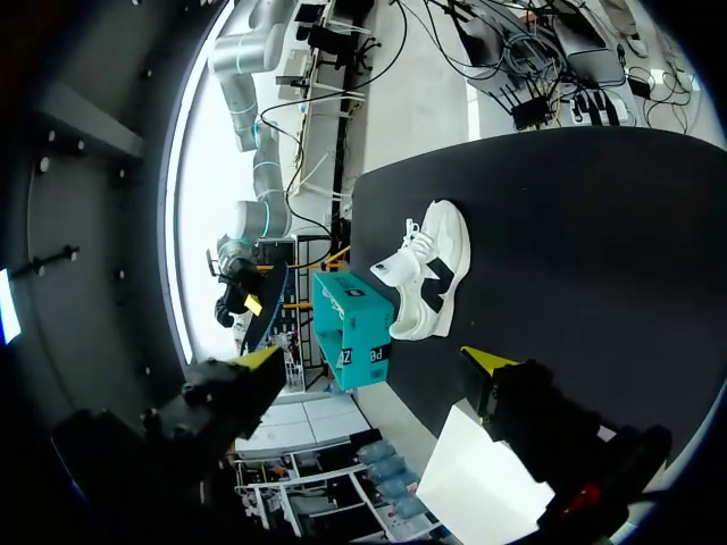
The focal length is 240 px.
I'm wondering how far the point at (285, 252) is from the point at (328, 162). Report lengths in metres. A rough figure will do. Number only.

1.56

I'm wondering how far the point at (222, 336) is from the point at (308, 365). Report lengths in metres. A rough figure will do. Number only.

1.55

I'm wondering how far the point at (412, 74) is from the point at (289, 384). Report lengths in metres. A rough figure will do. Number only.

4.33

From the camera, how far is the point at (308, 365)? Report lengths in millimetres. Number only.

3778

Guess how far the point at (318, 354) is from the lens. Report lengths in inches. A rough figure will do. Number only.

151

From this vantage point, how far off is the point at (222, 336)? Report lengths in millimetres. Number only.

3105

